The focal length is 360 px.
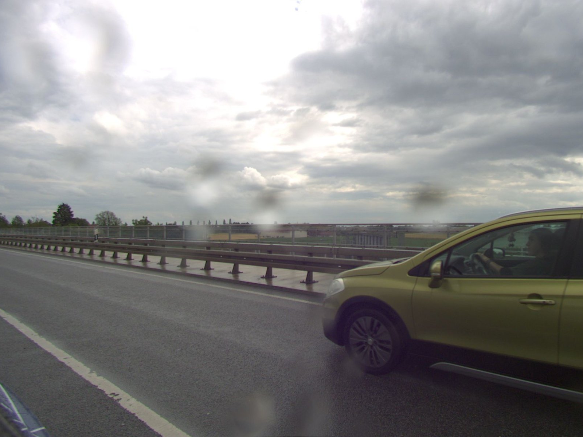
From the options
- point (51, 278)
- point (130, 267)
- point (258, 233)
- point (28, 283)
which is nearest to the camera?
point (28, 283)

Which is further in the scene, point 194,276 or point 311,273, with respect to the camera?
point 194,276

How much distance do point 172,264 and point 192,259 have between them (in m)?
2.02

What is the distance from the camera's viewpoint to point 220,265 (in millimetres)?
11964

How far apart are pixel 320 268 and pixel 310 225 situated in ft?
16.0

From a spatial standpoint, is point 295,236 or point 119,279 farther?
point 295,236

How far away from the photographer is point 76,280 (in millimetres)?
9835

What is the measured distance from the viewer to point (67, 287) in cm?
872

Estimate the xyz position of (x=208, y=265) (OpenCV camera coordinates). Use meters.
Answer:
(-2.51, 1.37, 10.88)

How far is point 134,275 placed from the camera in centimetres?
1079

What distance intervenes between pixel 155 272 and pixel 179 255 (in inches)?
32.7

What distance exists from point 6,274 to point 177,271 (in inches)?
221

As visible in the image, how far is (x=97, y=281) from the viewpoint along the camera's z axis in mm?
9711

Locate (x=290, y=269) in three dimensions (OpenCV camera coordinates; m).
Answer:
(-0.03, 1.13, 8.30)

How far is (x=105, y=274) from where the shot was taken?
11.0 m

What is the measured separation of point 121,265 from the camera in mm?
12879

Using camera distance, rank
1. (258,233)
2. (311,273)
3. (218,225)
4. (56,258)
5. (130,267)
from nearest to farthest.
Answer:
(311,273) < (130,267) < (258,233) < (218,225) < (56,258)

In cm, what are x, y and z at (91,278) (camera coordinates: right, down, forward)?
(-557, 162, 1017)

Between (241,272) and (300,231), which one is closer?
(241,272)

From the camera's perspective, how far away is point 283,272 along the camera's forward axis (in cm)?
1004

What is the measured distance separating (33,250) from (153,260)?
13281 mm

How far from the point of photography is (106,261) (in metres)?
14.3

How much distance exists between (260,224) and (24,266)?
29.9 feet
